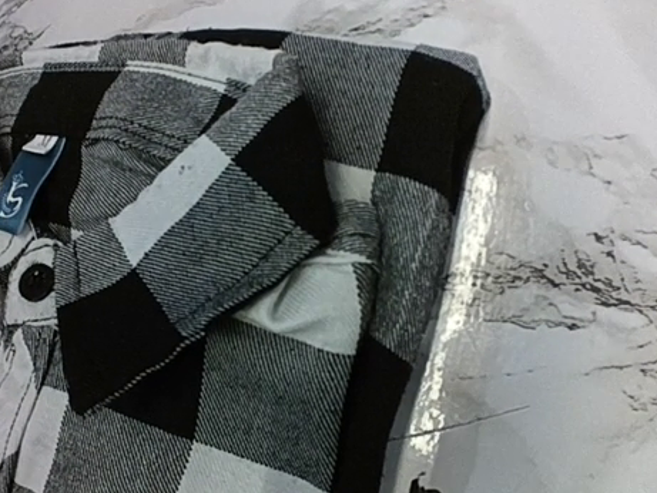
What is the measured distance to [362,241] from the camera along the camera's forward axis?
0.12 m

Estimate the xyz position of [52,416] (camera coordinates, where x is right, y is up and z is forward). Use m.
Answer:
(-0.078, -0.048, 0.119)

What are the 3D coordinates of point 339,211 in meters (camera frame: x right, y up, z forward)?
(0.003, 0.009, 0.123)

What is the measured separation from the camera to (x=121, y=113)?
0.14 m

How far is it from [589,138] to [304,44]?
9.1 centimetres

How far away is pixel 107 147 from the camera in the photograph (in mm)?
137

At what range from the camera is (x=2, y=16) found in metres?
0.26

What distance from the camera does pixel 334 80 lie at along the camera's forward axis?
0.13 m

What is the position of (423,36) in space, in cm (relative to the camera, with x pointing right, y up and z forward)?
(3.4, 7.3, 15.8)

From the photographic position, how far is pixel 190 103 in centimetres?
13.8

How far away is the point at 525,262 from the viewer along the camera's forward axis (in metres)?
0.13

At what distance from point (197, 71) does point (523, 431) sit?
0.463ft

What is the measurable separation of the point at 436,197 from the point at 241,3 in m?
0.13

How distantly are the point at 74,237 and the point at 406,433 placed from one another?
11.6cm

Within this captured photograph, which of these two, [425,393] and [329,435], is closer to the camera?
[329,435]

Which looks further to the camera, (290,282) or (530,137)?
(530,137)

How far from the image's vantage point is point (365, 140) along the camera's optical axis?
0.419 feet

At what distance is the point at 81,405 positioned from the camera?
100 mm

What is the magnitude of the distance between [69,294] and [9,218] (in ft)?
0.13

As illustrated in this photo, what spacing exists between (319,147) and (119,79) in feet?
0.24
